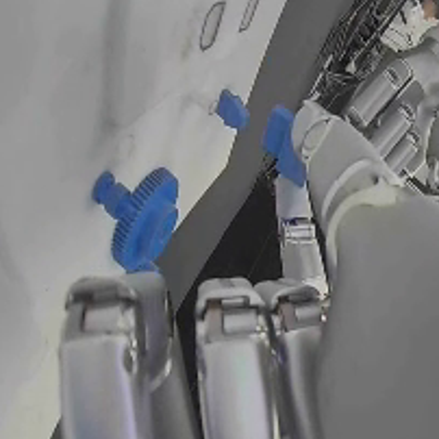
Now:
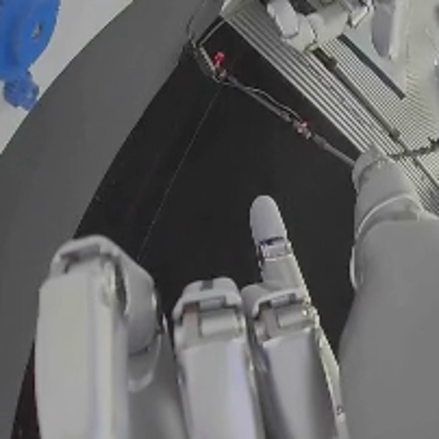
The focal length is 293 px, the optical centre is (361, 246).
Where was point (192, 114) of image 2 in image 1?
[258, 226]
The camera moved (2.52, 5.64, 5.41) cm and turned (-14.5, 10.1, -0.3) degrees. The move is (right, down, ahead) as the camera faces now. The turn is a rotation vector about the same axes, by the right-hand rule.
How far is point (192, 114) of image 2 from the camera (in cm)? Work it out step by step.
Match in image 1: (258, 226)
Lens distortion: too large to triangulate
Estimated depth ~ 93.7 cm
